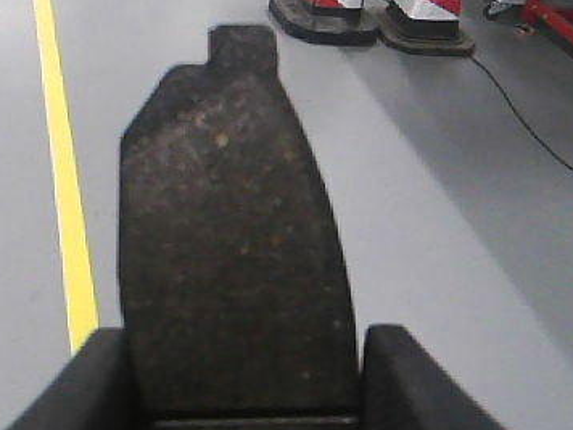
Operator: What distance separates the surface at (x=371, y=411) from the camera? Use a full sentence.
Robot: The range from the camera to the surface at (x=371, y=411) is 0.11 m.
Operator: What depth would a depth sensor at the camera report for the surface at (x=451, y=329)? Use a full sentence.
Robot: The distance between the lens and the surface at (x=451, y=329) is 1.73 m.
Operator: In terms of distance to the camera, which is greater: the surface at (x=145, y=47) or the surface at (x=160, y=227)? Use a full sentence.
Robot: As for the surface at (x=145, y=47) and the surface at (x=160, y=227), the farther away is the surface at (x=145, y=47).
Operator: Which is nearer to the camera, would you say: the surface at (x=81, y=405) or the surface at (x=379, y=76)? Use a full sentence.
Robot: Looking at the surface at (x=81, y=405) and the surface at (x=379, y=76), the camera sits closer to the surface at (x=81, y=405).
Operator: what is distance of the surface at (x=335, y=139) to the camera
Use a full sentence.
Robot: The estimated depth of the surface at (x=335, y=139) from the camera is 2.30 m.
